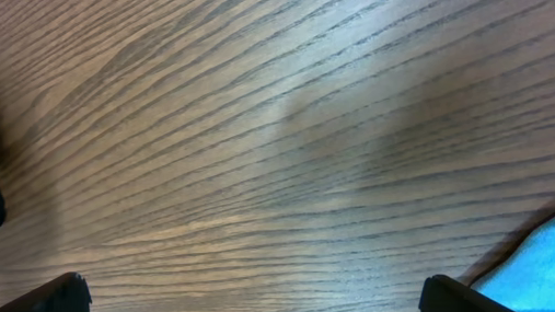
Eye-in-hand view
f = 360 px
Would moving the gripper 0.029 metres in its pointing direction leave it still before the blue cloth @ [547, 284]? yes
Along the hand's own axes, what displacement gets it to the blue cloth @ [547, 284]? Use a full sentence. In the end effector's own frame, reaching the blue cloth @ [547, 284] takes a move of 0.142 metres right, 0.053 metres down and 0.059 metres forward.
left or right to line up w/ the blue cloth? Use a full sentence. From the hand's current position, the blue cloth is to the right.
